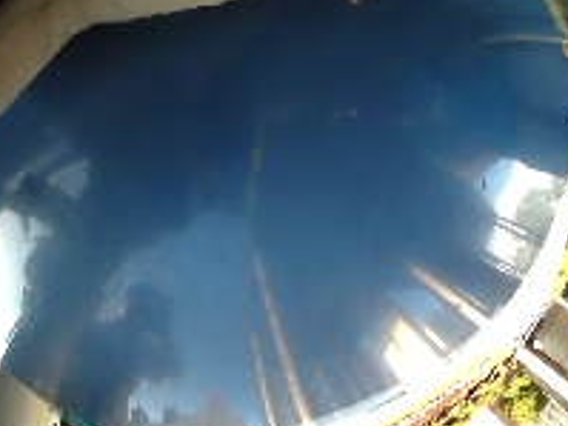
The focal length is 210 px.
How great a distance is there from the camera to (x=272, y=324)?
0.308 feet

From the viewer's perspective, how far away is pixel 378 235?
0.095m

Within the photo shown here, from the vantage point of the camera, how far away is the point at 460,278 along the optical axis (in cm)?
13.0

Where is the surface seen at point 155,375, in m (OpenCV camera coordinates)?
(-0.072, 0.084, 0.087)

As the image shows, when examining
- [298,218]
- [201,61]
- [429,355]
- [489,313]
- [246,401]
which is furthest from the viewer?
[489,313]

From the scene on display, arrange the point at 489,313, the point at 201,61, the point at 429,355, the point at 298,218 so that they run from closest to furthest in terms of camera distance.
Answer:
the point at 201,61 → the point at 298,218 → the point at 429,355 → the point at 489,313

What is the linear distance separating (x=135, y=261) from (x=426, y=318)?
0.188m

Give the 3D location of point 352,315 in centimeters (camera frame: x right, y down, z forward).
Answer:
(3.7, 5.6, 10.6)

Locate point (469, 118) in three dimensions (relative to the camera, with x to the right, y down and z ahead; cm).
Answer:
(10.3, -5.8, 9.1)

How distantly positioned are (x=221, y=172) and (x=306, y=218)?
0.036m

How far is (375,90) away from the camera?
0.076m

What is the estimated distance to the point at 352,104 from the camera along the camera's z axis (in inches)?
2.97

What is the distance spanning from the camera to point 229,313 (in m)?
0.087

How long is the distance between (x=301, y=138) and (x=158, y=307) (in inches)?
3.42

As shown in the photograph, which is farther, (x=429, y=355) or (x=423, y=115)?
(x=429, y=355)

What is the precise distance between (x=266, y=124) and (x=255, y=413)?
0.178 metres

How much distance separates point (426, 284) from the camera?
117 mm

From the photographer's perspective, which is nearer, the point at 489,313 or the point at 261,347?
the point at 261,347

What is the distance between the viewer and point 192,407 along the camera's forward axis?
0.100 metres

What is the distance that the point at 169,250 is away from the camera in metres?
0.074

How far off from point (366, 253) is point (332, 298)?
28 mm

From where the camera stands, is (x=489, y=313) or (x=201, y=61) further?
(x=489, y=313)

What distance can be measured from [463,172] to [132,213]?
16.2 centimetres
